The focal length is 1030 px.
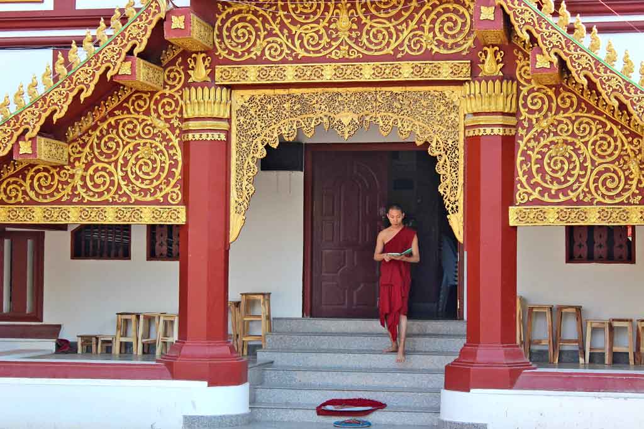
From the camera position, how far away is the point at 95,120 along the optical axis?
30.7 feet

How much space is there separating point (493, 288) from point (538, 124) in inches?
57.3

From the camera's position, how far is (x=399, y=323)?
1016 cm

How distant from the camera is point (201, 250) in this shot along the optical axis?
923cm

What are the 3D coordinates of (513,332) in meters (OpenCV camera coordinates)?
(1.65, 1.02, 8.84)

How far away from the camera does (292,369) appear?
10125mm

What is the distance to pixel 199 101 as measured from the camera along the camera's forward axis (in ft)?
30.2

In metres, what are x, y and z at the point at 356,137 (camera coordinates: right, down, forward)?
(0.40, -0.89, 11.84)

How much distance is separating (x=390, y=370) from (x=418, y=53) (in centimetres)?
313

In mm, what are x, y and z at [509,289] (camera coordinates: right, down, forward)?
(1612, 648, 8820)

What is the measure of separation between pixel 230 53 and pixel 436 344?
3.62m

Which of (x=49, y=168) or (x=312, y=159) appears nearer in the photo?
(x=49, y=168)

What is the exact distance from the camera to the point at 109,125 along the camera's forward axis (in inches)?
368

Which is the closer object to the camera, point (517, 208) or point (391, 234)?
point (517, 208)

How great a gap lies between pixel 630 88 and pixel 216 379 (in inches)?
169

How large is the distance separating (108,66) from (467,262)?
3.51 metres

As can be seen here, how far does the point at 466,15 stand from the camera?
883 cm

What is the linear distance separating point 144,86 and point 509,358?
3.95 metres

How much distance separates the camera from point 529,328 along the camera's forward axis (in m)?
10.8

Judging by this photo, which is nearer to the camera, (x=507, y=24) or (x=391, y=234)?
(x=507, y=24)

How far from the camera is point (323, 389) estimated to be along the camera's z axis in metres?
9.73
